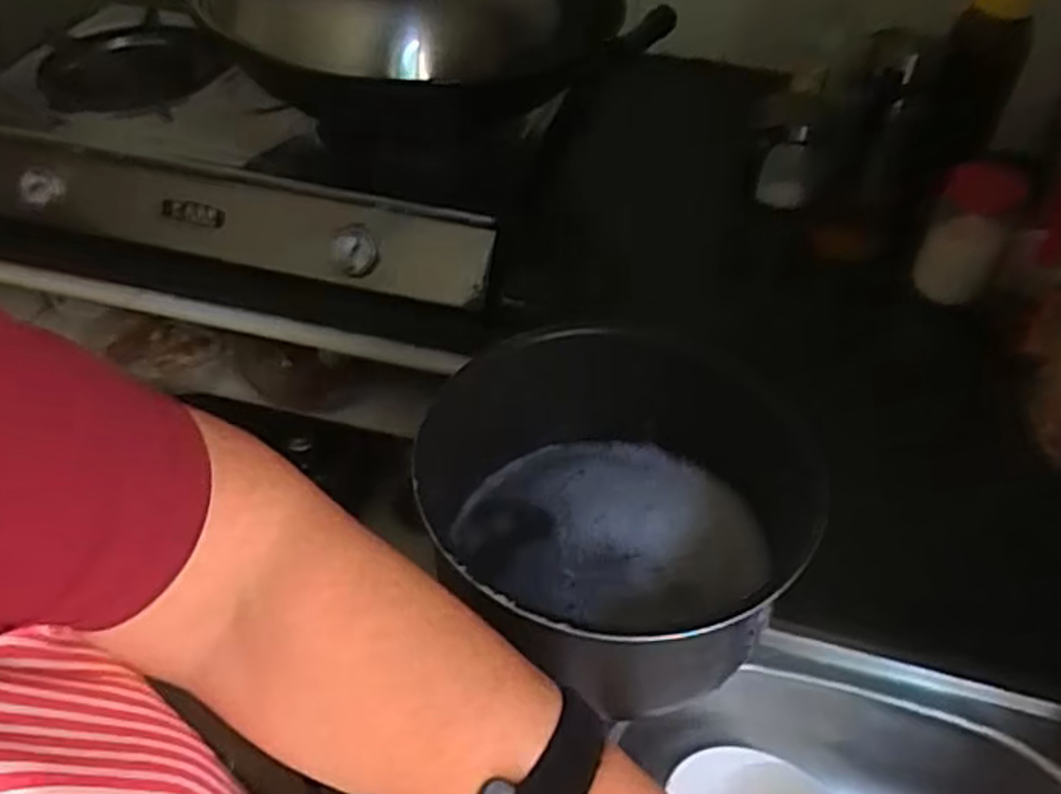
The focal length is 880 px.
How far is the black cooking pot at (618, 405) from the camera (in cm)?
54.8
